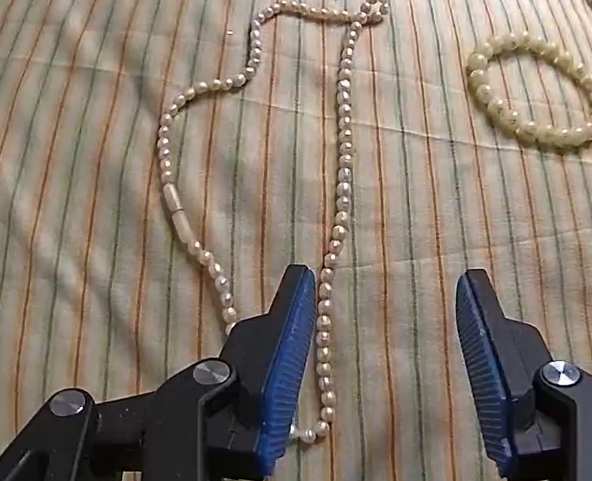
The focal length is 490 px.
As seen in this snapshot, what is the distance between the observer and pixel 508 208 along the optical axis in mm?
158

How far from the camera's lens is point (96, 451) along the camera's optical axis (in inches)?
2.80

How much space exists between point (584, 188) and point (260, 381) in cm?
15.0

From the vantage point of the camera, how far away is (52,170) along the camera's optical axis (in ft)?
0.469

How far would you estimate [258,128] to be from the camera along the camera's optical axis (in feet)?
0.511

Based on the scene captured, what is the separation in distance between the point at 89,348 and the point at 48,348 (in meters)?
0.013

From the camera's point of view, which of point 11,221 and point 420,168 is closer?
point 11,221

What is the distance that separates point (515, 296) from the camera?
150 mm

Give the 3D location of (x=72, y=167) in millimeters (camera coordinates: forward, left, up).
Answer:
(144, 73, 20)

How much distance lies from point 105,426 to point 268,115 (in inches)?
4.45

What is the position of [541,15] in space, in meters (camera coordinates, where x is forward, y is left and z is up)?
(0.189, -0.114, 0.104)

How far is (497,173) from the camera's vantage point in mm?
162

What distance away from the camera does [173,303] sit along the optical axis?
0.138 metres

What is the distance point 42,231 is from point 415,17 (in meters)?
0.161

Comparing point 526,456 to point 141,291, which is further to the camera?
point 141,291

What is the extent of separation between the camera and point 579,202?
0.531ft

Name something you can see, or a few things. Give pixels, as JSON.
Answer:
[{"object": "bracelet", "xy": [538, 95]}, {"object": "thin pearl necklace", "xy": [342, 150]}]

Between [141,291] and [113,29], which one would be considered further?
[113,29]
